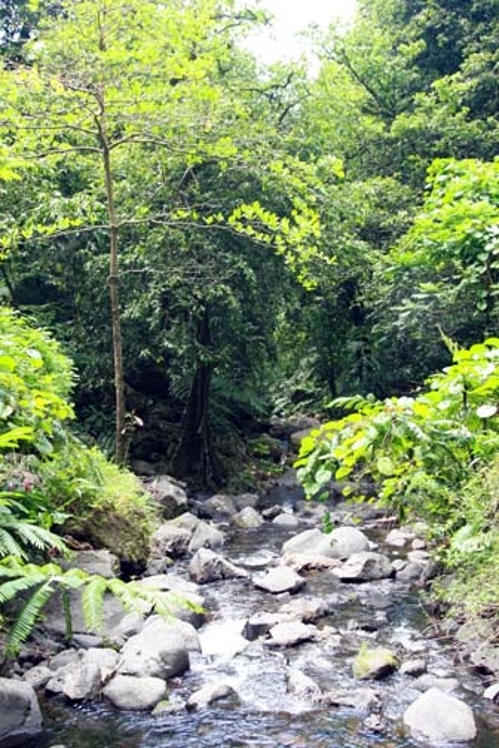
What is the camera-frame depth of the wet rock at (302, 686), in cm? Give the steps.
Opposite edges: (286, 677), (321, 695)
Actual span across the line of sight ~ 27.2 cm
Span in pixels = sqrt((321 - 286)**2 + (695 - 677)**2) = 39 px
Focal length ~ 720 px
Depth = focal length * actual span / span in pixels = 720 * 27.2 / 39 = 502.2 cm
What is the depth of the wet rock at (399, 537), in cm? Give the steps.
Opposite edges: (385, 537), (414, 537)
Actual span across the line of sight ~ 37.5 cm
Span in pixels = 414 - 385 = 29 px
Depth = focal length * actual span / span in pixels = 720 * 37.5 / 29 = 931.0 cm
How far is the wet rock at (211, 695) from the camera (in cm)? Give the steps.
Opposite edges: (185, 706), (234, 690)
Actual span across the line of sight ~ 34.2 cm
Span in pixels = sqrt((234 - 185)**2 + (706 - 690)**2) = 52 px
Depth = focal length * actual span / span in pixels = 720 * 34.2 / 52 = 473.5 cm
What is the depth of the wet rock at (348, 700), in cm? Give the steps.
Opposite edges: (322, 697), (380, 700)
Actual span across the line of sight ~ 37.9 cm
Span in pixels = sqrt((380 - 322)**2 + (700 - 697)**2) = 58 px
Depth = focal length * actual span / span in pixels = 720 * 37.9 / 58 = 470.5 cm
